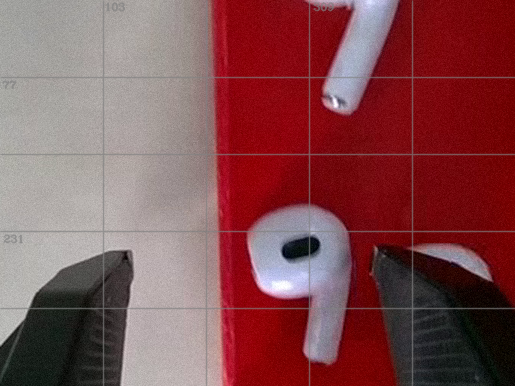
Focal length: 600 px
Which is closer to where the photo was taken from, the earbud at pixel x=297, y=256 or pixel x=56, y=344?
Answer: pixel x=56, y=344
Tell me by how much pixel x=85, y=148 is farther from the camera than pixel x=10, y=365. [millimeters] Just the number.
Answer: 63
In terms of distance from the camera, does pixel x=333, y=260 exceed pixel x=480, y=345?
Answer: Yes
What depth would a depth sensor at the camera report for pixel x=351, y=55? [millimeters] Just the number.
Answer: 117
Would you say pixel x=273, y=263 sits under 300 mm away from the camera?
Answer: Yes
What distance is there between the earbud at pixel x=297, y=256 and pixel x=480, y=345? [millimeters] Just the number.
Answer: 54
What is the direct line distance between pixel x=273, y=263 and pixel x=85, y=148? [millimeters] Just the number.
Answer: 47
